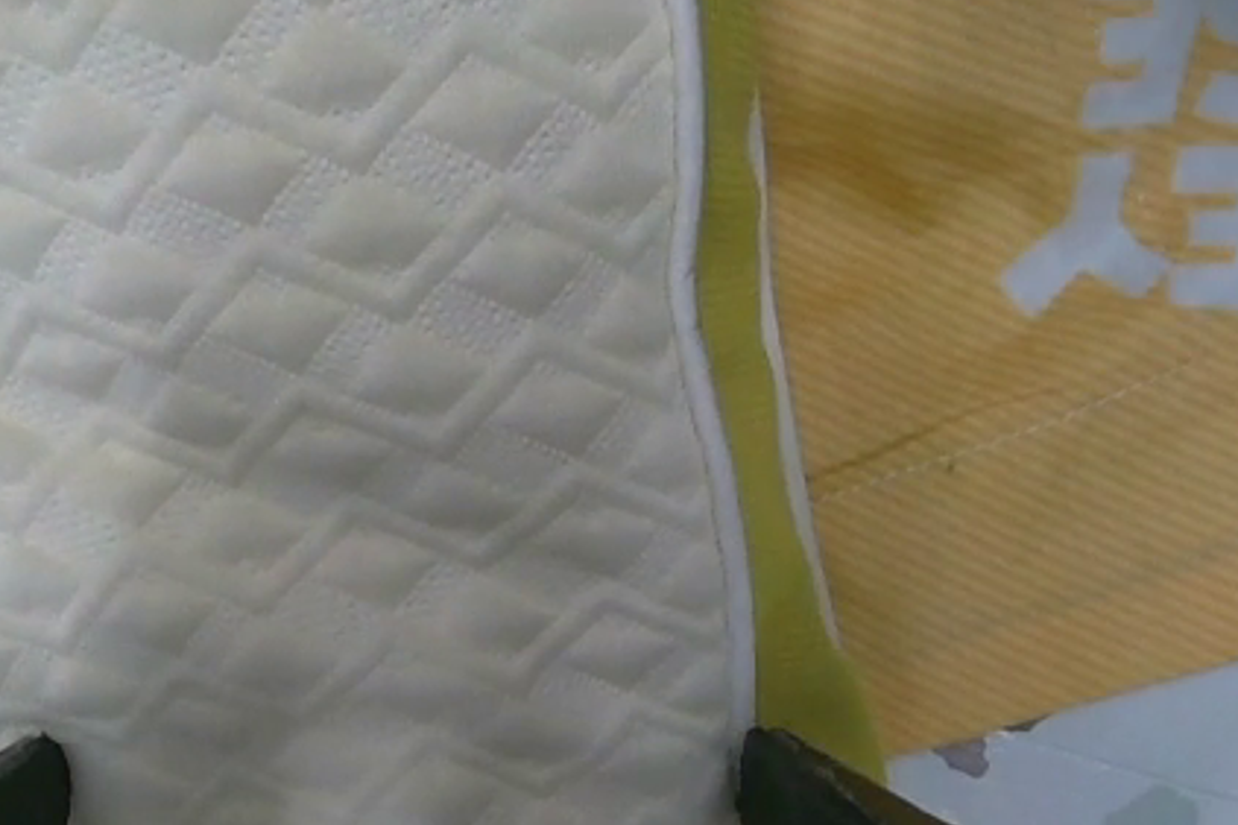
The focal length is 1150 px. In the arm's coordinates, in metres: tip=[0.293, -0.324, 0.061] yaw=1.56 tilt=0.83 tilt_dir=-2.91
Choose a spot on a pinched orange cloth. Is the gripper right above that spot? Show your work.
Pinched orange cloth: at (1078, 86)
Going straight down, the gripper lands at: (406, 753)
Error right in the picture ≈ 0.086 m
Error up in the picture ≈ 0.091 m
Picture right, in the arm's axes = (cos(yaw), sin(yaw)) = (cos(1.56), sin(1.56)) = (0.011, 1.000)
Picture up, in the arm's axes = (-sin(yaw), cos(yaw)) = (-1.000, 0.011)
Move = error right * picture right + error up * picture up = 0.086 * (0.011, 1.000) + 0.091 * (-1.000, 0.011) = (-0.090, 0.087) m
Target = tip + move = (0.293, -0.324) + (-0.090, 0.087) = (0.203, -0.237) m
Length of the move = sqrt((-0.090)^2 + 0.087^2) = 0.125 m
Lined up (within 0.02 m)? 0.125 >= 0.02, so no
